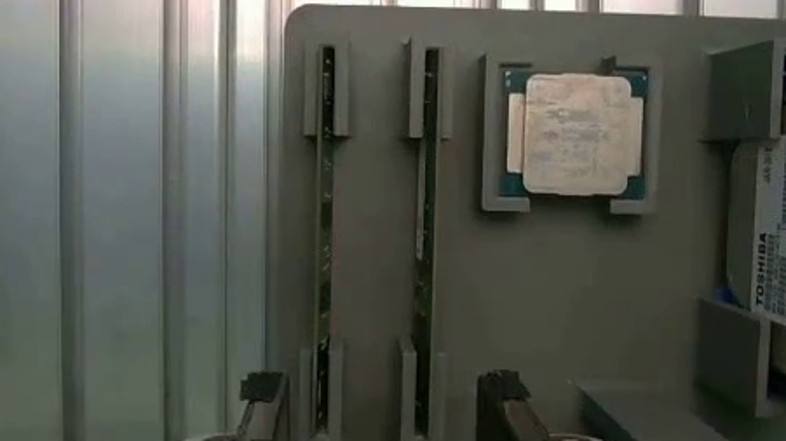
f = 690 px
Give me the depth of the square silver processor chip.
Roughly 0.246 meters from the viewpoint.
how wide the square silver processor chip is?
The square silver processor chip: about 0.043 meters.
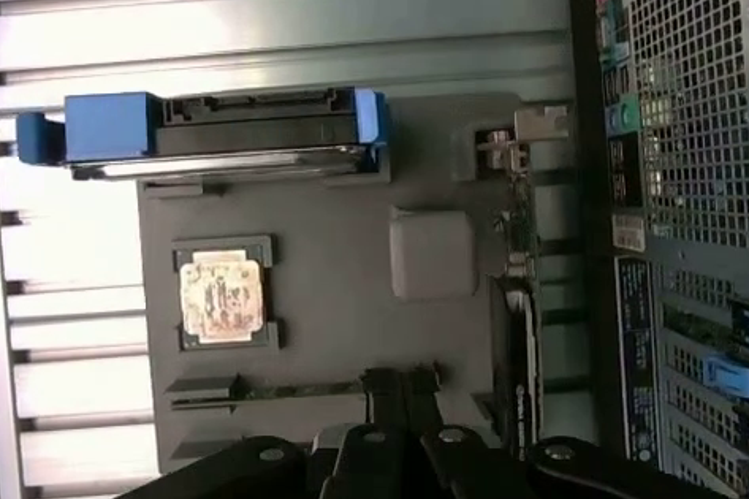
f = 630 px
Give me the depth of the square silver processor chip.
Roughly 0.333 meters from the viewpoint.
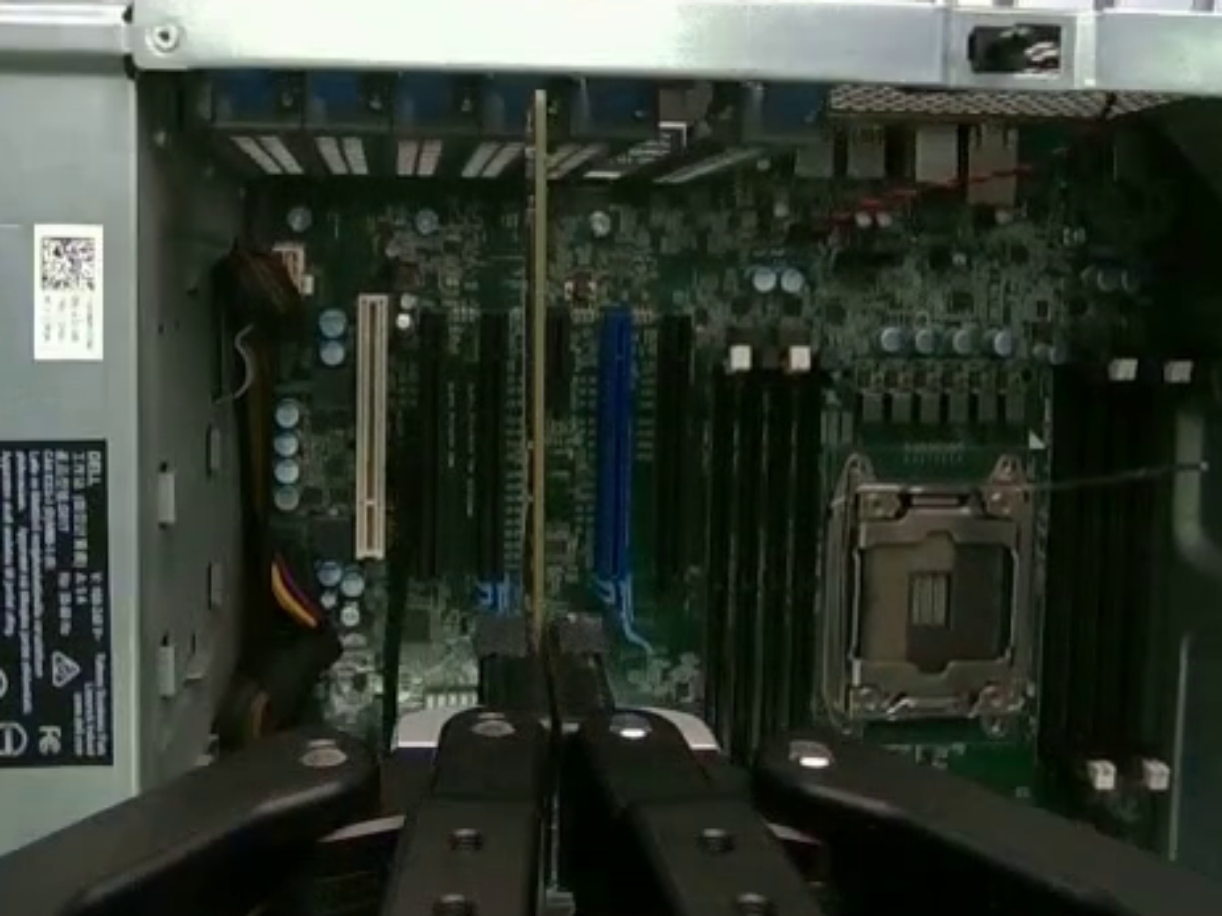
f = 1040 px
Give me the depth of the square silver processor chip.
Roughly 0.364 meters from the viewpoint.
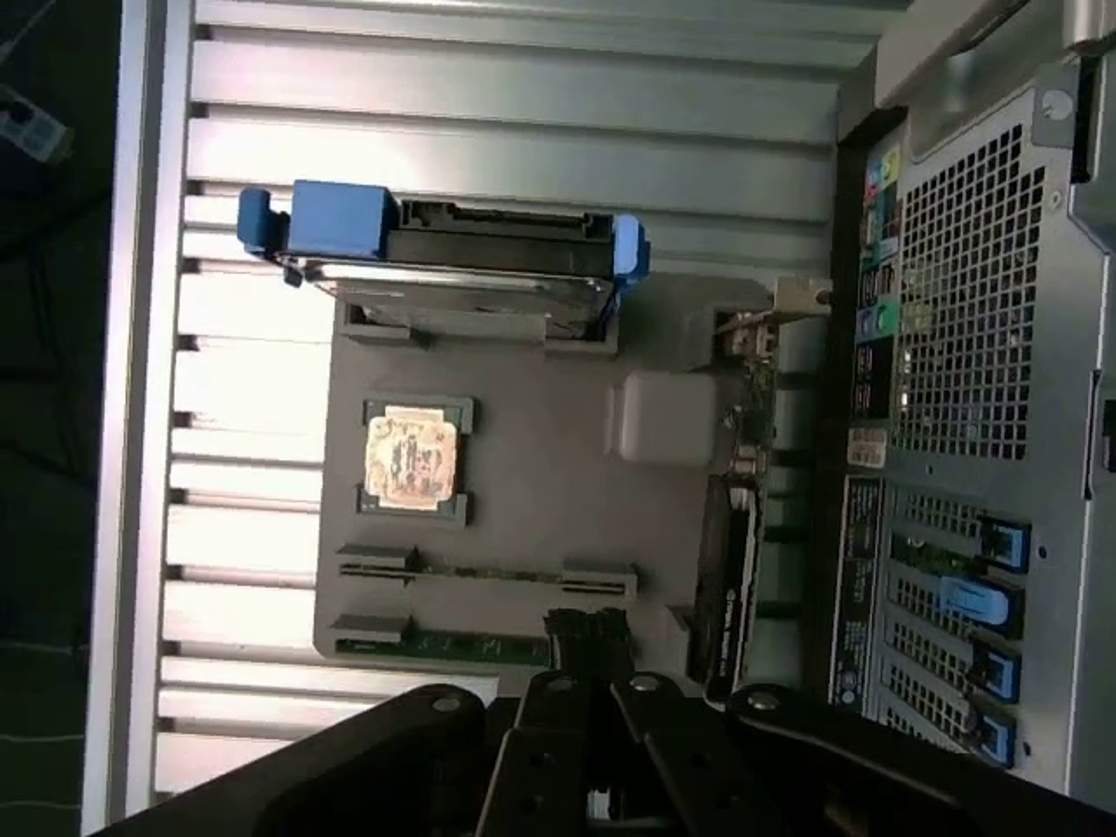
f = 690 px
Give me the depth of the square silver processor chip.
Roughly 0.332 meters from the viewpoint.
